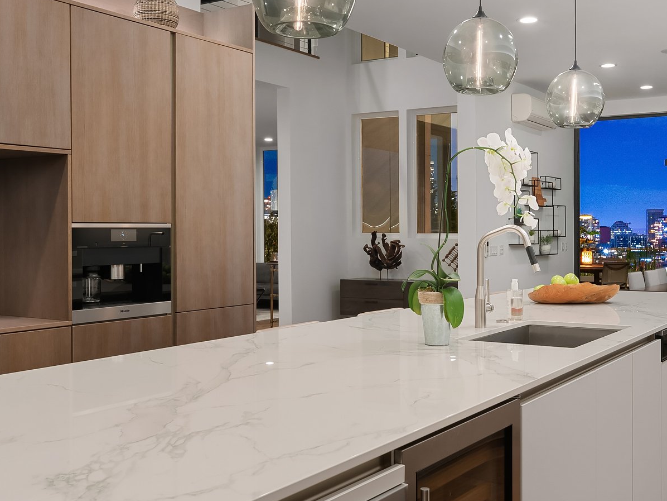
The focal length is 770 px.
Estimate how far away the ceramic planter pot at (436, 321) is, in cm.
222.5
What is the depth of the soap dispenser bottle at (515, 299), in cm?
296.1
